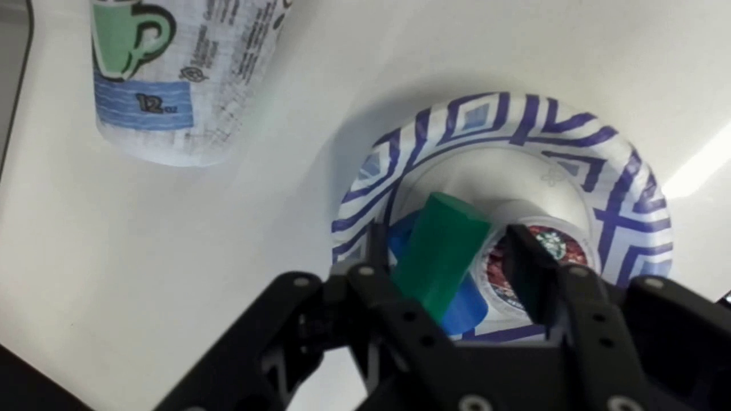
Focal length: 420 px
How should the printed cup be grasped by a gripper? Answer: It should be held gently around its sides so that it is not crushed.
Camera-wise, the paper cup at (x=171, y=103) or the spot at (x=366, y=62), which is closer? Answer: paper cup at (x=171, y=103)
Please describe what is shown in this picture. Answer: A black gripper is positioned over a patterned bowl holding a green block, a blue item and a small round container, with a printed cup nearby on a pale surface.
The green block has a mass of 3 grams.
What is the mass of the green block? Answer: The mass of the green block is 3 grams.
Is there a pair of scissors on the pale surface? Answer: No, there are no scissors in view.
